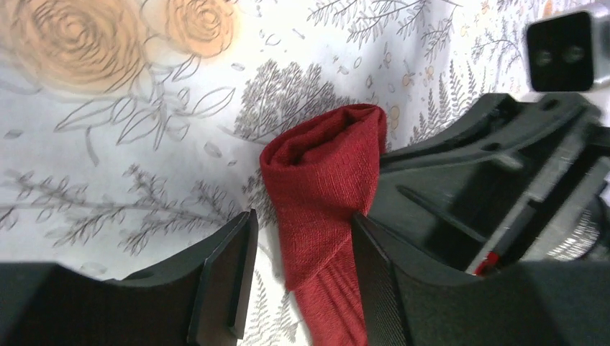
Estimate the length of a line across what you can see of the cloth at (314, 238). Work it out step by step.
Physical size ≈ 13.0 cm
Opposite edges: (306, 324), (326, 112)
Apparent size = √((326 - 306)² + (324 - 112)²) = 213 px
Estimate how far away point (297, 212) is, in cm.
14.7
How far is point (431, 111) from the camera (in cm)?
24.8
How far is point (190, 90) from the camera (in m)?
0.121
